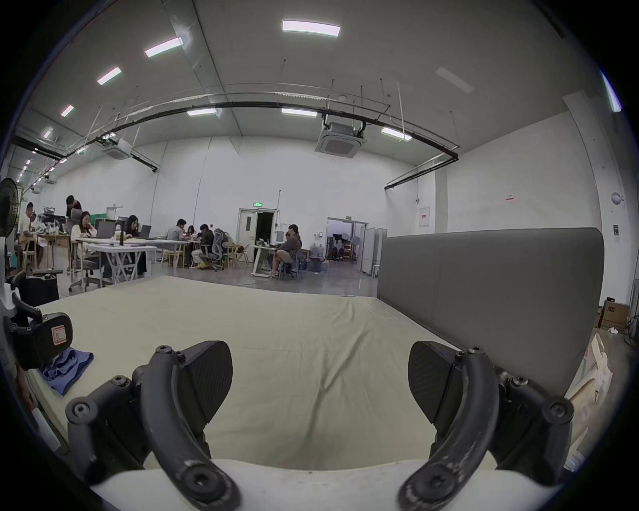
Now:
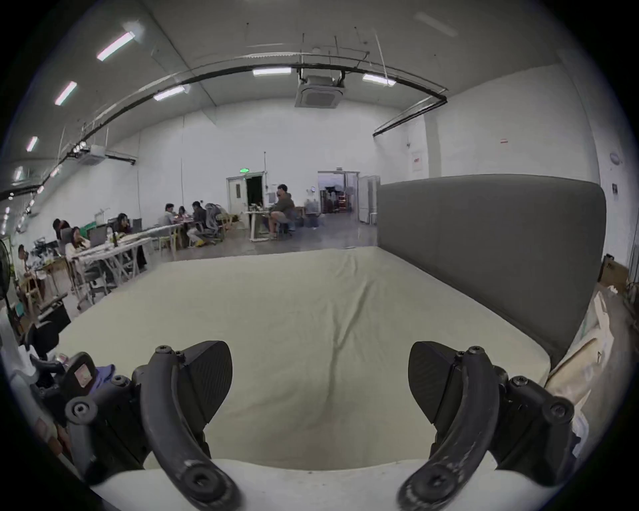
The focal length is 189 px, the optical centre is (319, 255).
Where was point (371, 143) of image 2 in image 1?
[382, 196]
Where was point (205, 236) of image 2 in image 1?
[209, 260]
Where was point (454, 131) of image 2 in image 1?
[462, 188]
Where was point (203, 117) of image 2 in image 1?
[228, 144]
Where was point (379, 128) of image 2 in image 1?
[392, 181]
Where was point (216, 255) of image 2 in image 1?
[215, 280]
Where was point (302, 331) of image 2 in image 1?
[290, 369]
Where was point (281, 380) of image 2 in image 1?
[261, 412]
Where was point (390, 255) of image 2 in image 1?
[388, 308]
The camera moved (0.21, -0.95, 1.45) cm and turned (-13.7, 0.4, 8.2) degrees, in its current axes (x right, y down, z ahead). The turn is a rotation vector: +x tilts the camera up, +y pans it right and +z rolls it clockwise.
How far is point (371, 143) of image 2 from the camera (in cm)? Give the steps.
Match in image 1: (382, 196)
Lens distortion: too large to triangulate
Estimated depth ≈ 686.3 cm
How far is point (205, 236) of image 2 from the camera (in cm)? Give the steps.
Match in image 1: (209, 260)
Lens distortion: too large to triangulate
Estimated depth ≈ 430.7 cm
